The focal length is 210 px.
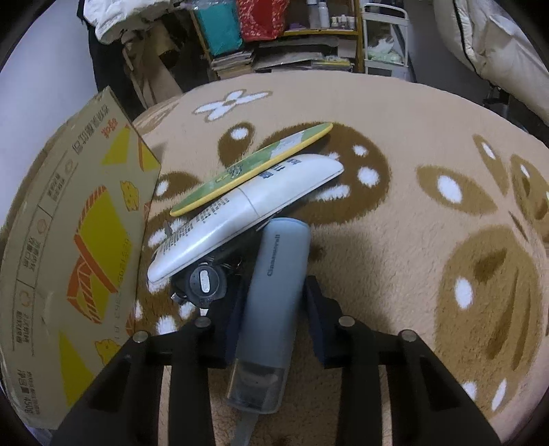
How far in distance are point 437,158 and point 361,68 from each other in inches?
33.78

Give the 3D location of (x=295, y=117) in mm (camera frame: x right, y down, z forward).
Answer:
(22, -114, 198)

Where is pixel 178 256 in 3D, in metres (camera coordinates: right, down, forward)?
(-0.052, 0.016, 0.105)

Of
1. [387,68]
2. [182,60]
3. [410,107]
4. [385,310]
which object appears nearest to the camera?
[385,310]

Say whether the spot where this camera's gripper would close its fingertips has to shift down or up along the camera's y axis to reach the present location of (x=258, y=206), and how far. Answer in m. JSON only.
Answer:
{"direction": "up", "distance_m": 0.048}

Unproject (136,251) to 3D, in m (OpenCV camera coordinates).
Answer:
(-0.112, 0.020, 0.144)

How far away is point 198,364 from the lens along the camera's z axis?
0.173ft

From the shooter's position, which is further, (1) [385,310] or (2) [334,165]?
(2) [334,165]

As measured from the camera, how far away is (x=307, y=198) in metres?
0.149

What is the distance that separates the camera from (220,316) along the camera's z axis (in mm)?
80

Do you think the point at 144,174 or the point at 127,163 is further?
the point at 144,174

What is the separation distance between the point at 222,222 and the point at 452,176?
19.1cm

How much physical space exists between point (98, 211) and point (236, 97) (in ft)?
0.787

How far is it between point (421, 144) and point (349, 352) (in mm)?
194

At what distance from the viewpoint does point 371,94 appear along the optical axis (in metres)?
0.215

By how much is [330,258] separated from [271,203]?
4.9cm

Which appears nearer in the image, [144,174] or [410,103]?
[144,174]

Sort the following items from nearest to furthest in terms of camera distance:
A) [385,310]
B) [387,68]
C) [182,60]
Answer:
1. [385,310]
2. [387,68]
3. [182,60]

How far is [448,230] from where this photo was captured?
0.375 ft

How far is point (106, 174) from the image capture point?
0.378 feet

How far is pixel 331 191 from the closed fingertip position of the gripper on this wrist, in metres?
0.076

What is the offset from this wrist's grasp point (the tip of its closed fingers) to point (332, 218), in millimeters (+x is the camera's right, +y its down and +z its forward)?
(38, -43, 9)

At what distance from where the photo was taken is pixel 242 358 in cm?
8.2

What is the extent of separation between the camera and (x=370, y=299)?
107 millimetres

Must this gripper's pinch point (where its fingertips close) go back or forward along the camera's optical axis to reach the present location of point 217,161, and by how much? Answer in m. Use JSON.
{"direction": "forward", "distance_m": 0.054}

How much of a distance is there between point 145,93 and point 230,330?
109.1 cm

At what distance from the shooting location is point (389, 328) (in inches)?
3.78
